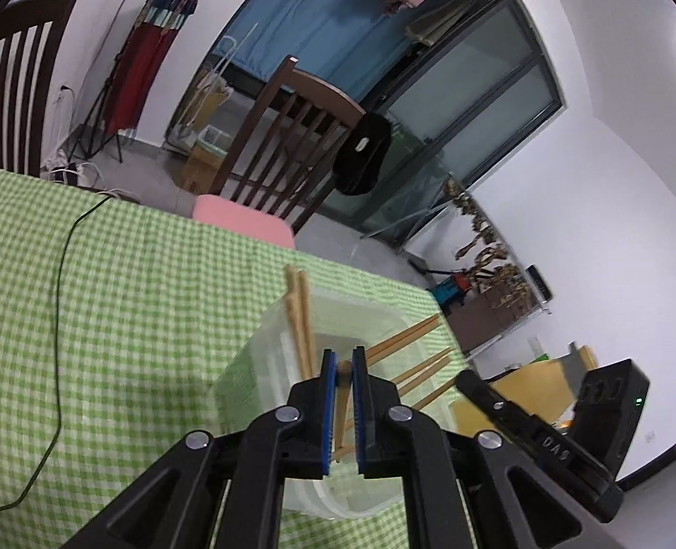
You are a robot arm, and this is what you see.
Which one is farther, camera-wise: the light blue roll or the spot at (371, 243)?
I can't find the light blue roll in this picture.
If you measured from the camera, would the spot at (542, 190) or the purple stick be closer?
I'd need a view that shows the purple stick, and this one doesn't.
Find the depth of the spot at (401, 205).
The depth is 8.4 feet.
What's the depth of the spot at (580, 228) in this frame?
Close to 6.1 feet.
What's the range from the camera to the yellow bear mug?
I can't answer that: there isn't a yellow bear mug in the photo.
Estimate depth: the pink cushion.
Somewhere near 2.9 feet.
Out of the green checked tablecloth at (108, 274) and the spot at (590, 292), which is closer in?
The green checked tablecloth at (108, 274), I think.
